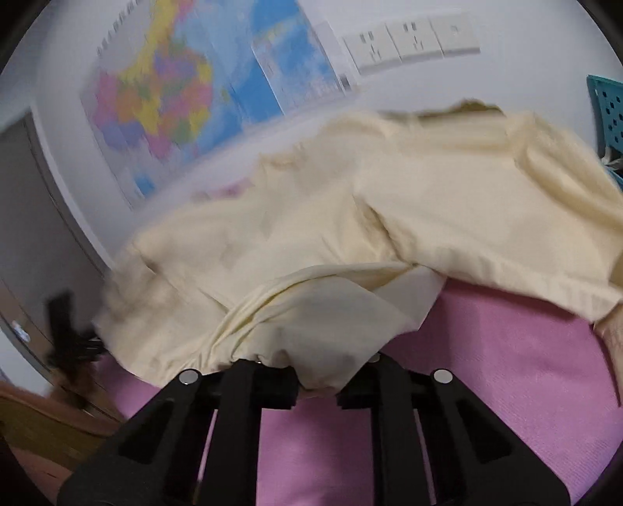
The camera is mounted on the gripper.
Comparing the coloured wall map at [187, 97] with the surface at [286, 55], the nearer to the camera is the surface at [286, 55].
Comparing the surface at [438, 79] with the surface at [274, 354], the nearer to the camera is the surface at [274, 354].
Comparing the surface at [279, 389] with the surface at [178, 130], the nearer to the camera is the surface at [279, 389].
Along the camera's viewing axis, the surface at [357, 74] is 0.361 meters out.
